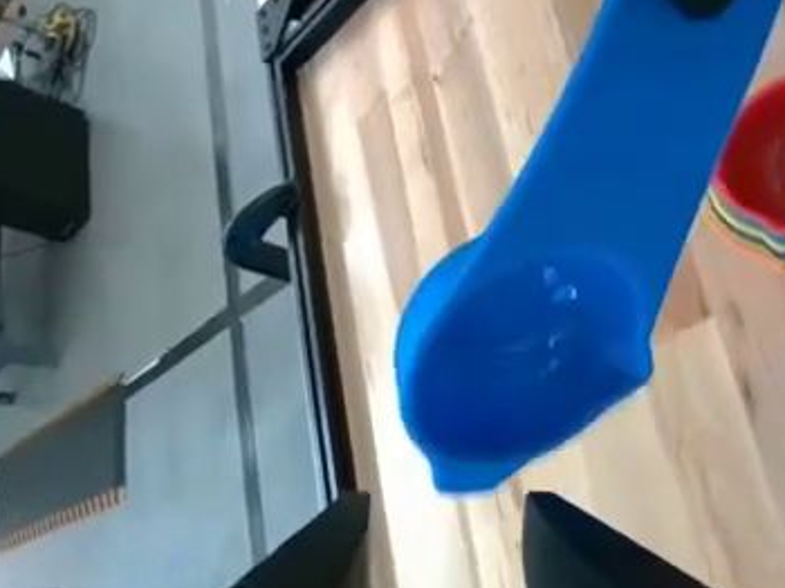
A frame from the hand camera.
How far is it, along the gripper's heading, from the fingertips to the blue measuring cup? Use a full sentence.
In the pointing direction, the distance still to close between the jaws and the blue measuring cup is 3.4cm.

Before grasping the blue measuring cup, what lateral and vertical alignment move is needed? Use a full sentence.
The alignment correction needed for the blue measuring cup in the gripper's own frame is 1.5cm right and 2.4cm up.

